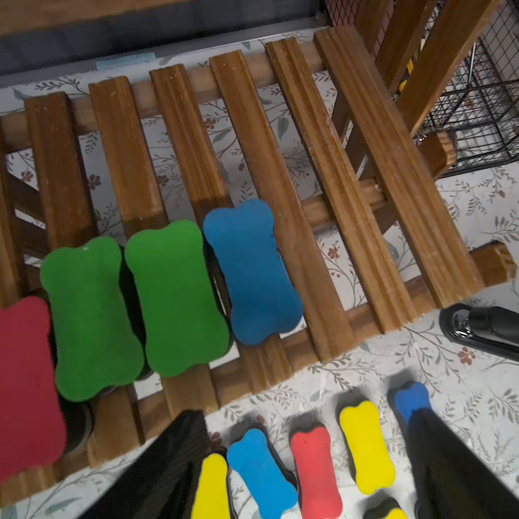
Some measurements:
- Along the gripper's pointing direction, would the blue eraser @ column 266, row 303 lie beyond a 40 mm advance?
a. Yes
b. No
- a
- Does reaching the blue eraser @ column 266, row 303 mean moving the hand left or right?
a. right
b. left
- b
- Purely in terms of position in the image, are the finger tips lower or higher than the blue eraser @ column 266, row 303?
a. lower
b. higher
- a
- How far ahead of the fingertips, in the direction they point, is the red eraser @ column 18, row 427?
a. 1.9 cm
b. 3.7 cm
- a
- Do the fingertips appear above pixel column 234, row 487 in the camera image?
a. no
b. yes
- b
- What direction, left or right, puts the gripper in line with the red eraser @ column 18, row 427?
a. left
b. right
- a
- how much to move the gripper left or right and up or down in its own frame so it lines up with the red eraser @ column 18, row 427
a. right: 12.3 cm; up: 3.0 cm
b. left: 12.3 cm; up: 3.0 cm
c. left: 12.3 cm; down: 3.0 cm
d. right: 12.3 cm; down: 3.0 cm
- c
